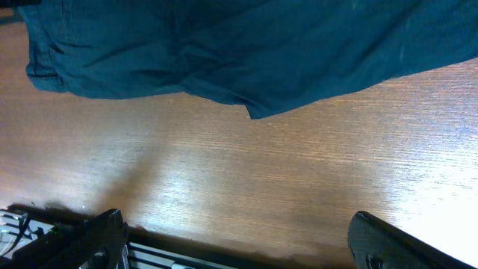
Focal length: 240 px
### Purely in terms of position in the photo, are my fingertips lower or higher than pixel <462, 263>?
The fingertips are higher in the photo.

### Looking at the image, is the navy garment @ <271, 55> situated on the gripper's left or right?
My answer: right.

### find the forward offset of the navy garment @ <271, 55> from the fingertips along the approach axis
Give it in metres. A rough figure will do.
0.17 m in the pointing direction.

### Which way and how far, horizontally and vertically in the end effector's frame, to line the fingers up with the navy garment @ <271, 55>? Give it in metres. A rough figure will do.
Move the gripper 0.03 m right and 0.04 m up.

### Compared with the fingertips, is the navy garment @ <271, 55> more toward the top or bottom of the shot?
The navy garment @ <271, 55> is nearer the top of the shot than the fingertips.

